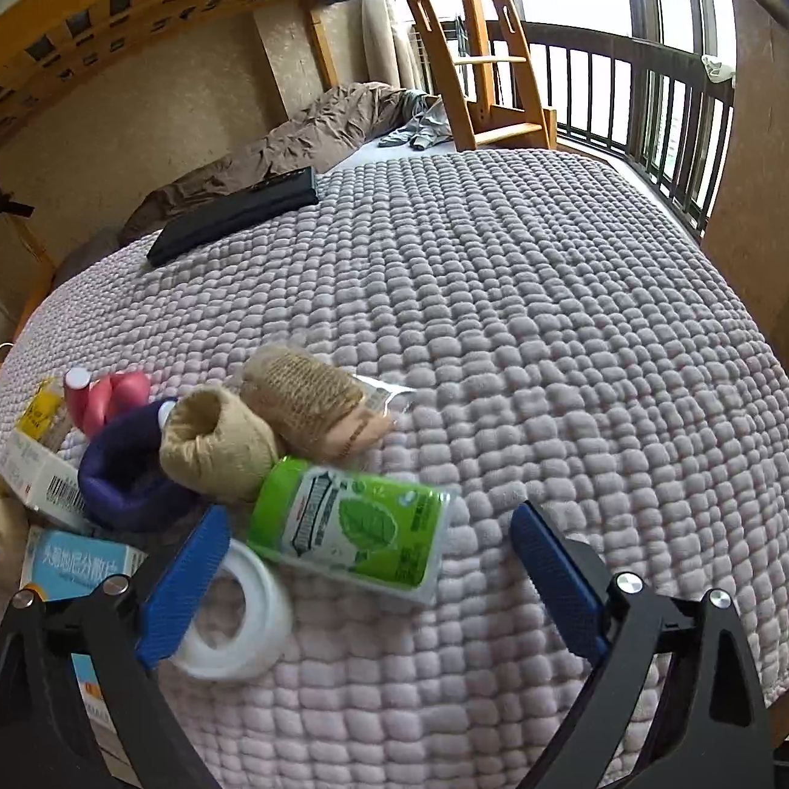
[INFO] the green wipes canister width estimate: 3 cm
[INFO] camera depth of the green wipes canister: 10 cm
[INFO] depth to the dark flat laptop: 26 cm
